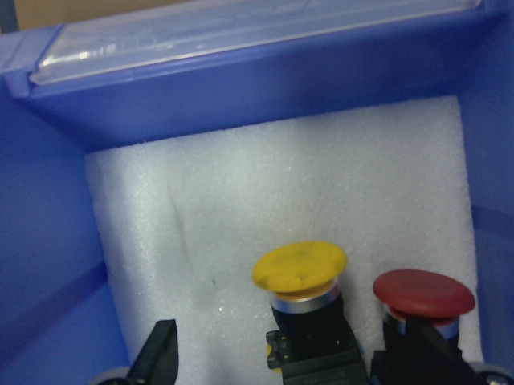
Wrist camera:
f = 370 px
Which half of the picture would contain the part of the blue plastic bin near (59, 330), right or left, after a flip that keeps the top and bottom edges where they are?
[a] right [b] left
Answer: [a]
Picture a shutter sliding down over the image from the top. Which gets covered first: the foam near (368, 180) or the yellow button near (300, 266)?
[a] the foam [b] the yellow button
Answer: [a]
